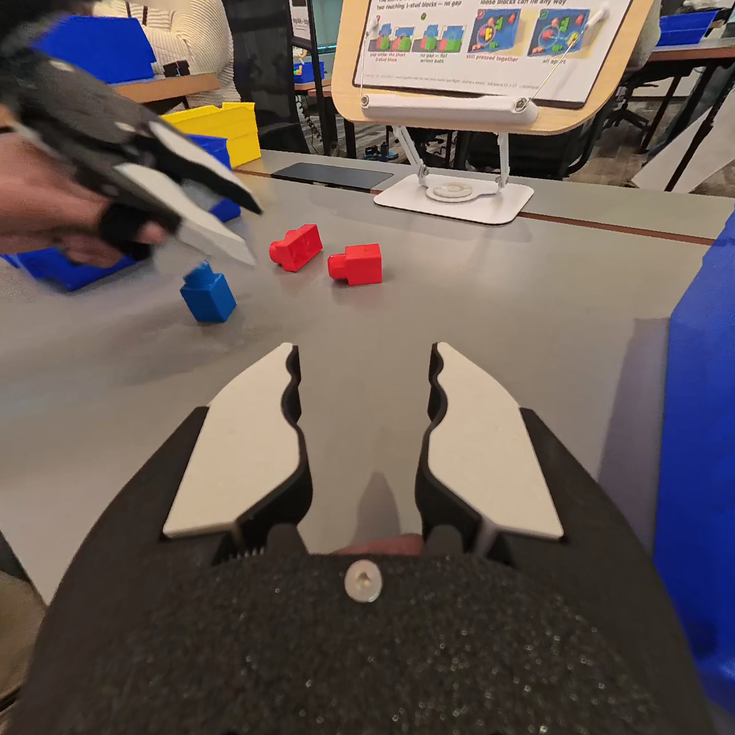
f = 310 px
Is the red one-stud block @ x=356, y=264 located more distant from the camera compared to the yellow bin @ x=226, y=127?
no

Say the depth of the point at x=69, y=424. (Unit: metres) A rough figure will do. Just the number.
0.24

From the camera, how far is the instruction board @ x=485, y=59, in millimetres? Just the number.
336

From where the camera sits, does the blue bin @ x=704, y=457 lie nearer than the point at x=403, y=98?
yes

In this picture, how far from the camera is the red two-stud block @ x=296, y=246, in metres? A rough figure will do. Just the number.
0.37

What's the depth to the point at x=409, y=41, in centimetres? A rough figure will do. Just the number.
37

